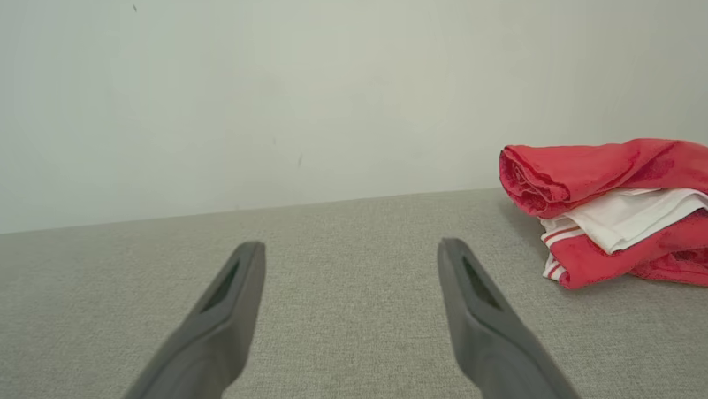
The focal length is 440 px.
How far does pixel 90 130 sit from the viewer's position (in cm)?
67.9

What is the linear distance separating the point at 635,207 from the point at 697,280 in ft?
0.209

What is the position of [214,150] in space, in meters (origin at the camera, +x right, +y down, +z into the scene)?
(-0.214, -0.074, 0.678)

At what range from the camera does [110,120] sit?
2.199ft

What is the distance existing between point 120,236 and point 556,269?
0.435 metres

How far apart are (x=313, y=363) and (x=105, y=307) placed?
0.625 ft

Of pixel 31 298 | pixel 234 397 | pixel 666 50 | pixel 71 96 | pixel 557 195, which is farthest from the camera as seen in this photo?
pixel 71 96

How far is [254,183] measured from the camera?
69.4 cm

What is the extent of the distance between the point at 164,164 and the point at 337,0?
0.362m

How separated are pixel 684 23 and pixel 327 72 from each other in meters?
0.478

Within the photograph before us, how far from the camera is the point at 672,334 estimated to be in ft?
0.843

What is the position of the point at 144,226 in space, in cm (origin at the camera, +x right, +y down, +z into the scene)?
(-24.0, 3.1, 50.6)

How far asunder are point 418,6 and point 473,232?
33.9 centimetres

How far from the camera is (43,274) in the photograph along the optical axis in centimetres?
41.6

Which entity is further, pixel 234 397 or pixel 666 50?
pixel 666 50

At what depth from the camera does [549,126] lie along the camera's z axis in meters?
0.622

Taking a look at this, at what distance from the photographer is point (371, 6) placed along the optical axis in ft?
1.901

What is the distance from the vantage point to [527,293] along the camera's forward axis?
0.994 feet

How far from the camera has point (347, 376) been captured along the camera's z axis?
25.7cm

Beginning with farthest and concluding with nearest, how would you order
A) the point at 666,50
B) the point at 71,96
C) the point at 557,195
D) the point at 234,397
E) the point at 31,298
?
1. the point at 71,96
2. the point at 666,50
3. the point at 31,298
4. the point at 557,195
5. the point at 234,397

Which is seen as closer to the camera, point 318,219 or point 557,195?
point 557,195

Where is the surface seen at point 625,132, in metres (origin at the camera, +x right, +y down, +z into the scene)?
(0.389, -0.096, 0.616)
